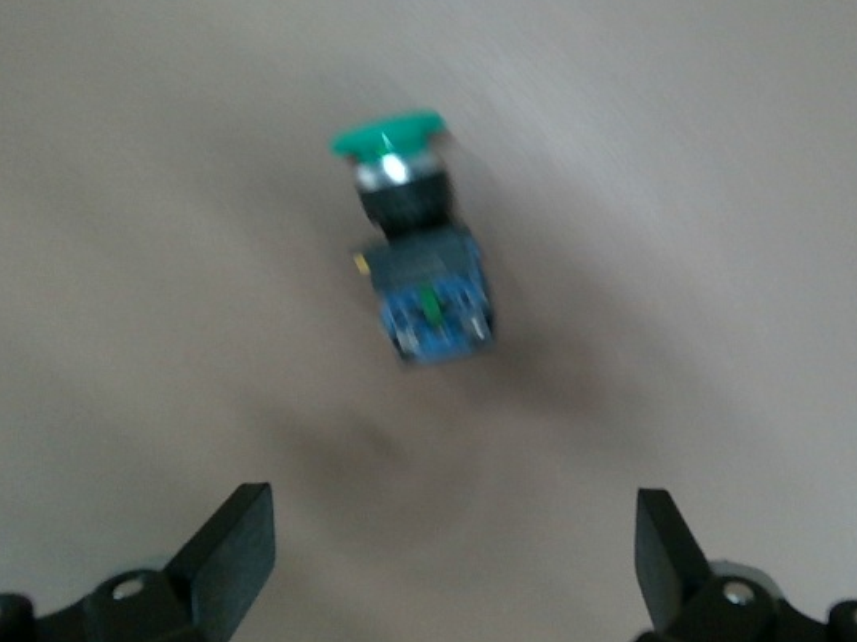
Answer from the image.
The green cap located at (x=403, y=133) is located one hundred eight millimetres from the end effector's fingertips.
